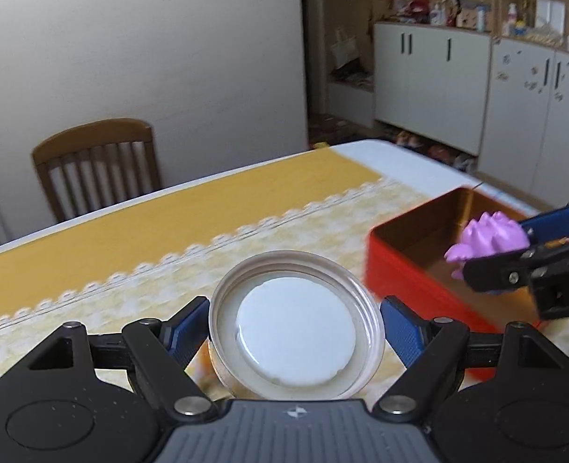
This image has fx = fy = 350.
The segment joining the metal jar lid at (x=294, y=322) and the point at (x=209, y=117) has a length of 120.8 centimeters.
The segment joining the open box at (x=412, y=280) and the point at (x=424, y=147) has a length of 246.7 centimeters.
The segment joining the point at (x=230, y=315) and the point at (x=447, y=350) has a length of 8.1 centimeters.
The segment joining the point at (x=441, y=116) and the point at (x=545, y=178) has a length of 83.4 centimeters.
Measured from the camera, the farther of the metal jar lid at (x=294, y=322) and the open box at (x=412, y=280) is the open box.
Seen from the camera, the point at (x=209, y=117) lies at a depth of 121.5 centimeters.
